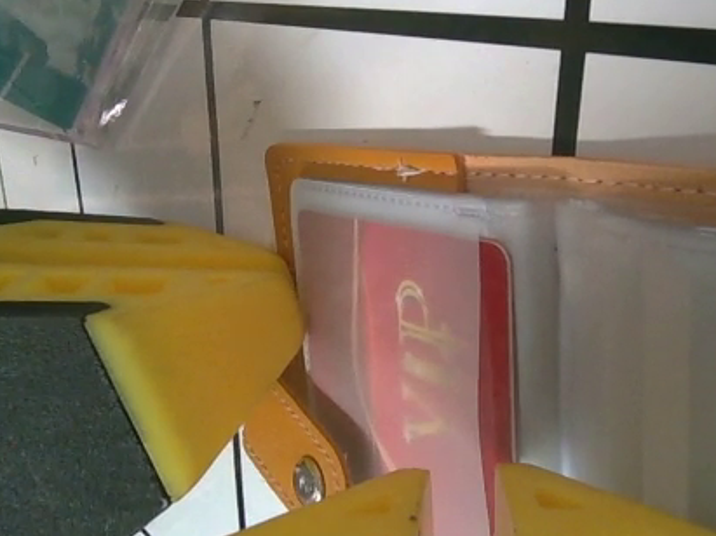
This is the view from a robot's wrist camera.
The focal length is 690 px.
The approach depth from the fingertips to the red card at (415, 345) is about 1 inch.
